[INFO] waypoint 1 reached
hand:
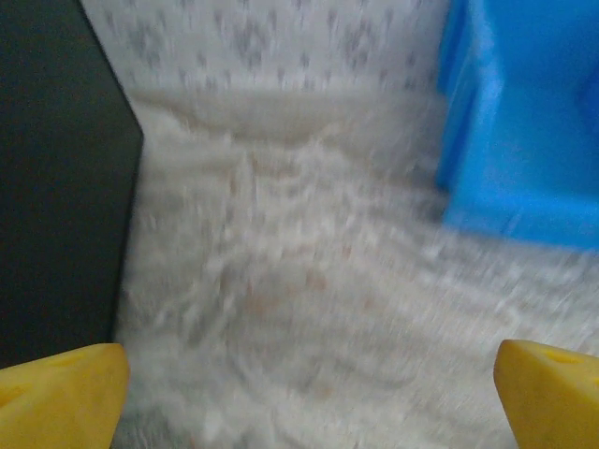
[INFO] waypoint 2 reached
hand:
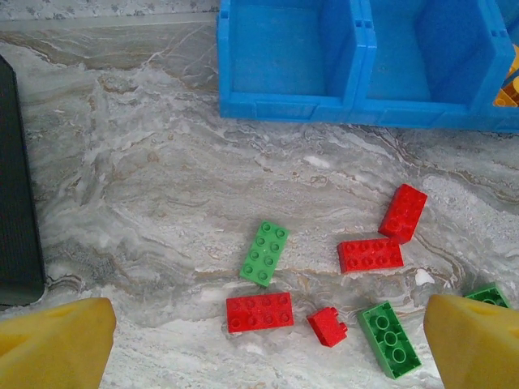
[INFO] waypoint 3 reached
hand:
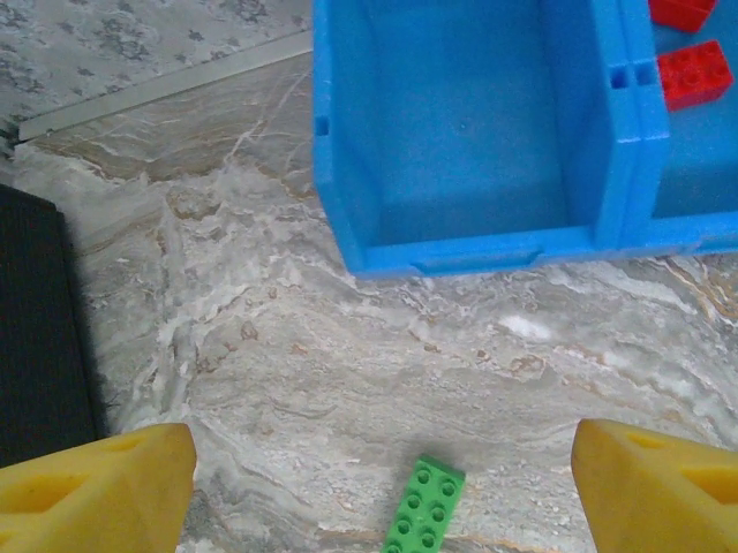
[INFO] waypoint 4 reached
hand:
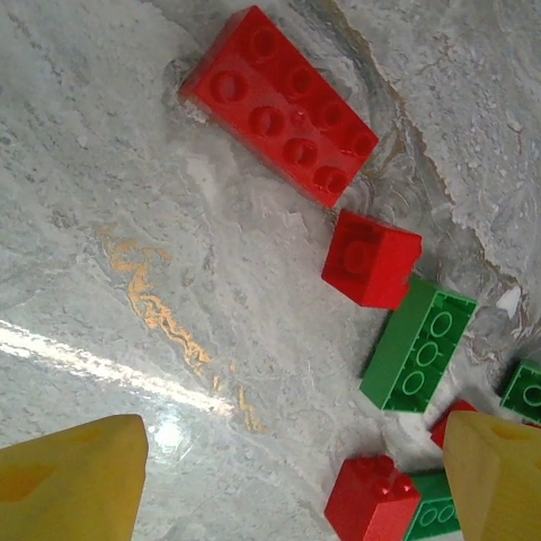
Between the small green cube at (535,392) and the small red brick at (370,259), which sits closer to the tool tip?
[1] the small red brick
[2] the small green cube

1

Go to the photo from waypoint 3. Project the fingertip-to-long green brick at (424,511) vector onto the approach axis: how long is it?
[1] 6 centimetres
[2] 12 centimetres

2

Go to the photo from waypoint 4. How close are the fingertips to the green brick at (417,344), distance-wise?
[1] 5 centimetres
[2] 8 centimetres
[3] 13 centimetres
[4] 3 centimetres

3

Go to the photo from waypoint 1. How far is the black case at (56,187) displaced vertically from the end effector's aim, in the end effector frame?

1 centimetre up.

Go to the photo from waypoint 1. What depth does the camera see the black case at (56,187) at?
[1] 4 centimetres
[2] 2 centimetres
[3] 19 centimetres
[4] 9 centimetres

3

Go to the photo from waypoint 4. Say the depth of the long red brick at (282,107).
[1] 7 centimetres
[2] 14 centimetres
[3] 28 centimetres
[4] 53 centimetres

2

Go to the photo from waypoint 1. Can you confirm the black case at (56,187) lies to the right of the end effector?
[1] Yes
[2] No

2

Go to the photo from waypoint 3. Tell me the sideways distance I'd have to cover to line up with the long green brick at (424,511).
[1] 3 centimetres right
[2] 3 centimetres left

1

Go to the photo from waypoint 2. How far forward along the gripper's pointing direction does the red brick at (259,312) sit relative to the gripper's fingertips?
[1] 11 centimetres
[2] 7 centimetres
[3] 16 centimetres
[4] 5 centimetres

3

